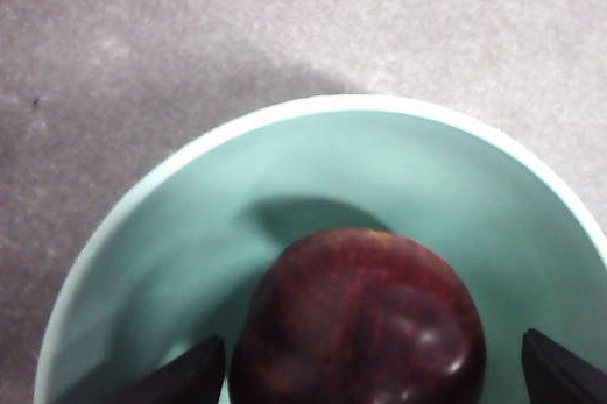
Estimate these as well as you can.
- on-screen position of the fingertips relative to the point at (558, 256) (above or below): below
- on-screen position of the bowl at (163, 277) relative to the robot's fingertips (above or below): above
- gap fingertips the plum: 23 millimetres
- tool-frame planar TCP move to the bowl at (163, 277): left: 50 millimetres, up: 15 millimetres
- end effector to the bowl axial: 6 millimetres
